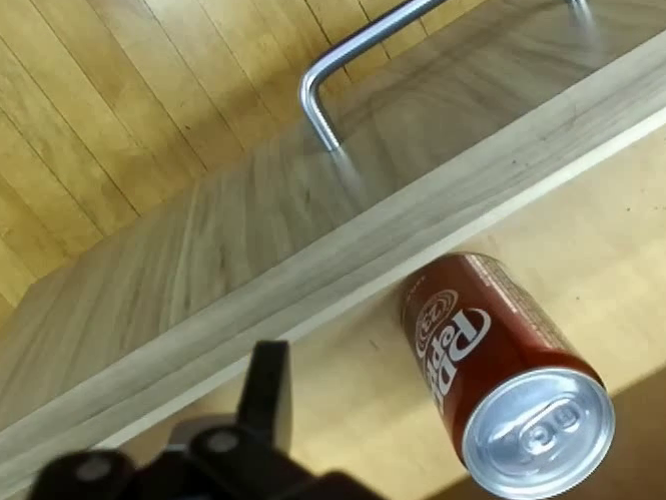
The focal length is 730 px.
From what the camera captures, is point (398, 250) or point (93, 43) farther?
point (93, 43)

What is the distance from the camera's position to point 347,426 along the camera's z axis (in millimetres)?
357

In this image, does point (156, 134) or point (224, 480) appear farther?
point (156, 134)

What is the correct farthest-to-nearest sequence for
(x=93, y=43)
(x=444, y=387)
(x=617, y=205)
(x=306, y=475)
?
(x=93, y=43) → (x=617, y=205) → (x=444, y=387) → (x=306, y=475)

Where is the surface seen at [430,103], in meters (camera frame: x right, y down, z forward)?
(0.033, -0.049, 0.250)

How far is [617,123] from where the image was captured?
0.195 meters

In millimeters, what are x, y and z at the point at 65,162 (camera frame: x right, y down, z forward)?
(-355, -115, 992)

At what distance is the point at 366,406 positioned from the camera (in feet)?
1.159

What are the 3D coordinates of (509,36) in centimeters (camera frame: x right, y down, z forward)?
(6.3, -7.6, 26.5)

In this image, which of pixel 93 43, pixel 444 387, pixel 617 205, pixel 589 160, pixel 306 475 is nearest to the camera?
pixel 306 475

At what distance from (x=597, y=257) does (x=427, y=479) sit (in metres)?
0.140

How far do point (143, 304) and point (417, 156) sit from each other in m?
0.099

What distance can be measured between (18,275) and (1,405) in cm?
87.9

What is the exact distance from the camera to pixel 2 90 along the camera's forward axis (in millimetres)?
951

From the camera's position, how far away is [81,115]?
97.3 centimetres

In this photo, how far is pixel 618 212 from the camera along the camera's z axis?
0.330 metres

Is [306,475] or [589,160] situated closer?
[306,475]

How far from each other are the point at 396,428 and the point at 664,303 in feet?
0.470

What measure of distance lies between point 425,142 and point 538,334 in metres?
0.094

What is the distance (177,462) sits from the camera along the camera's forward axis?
11.6cm

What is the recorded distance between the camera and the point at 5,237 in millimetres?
1023

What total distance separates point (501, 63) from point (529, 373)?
0.345 feet

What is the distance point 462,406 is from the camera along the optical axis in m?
0.261
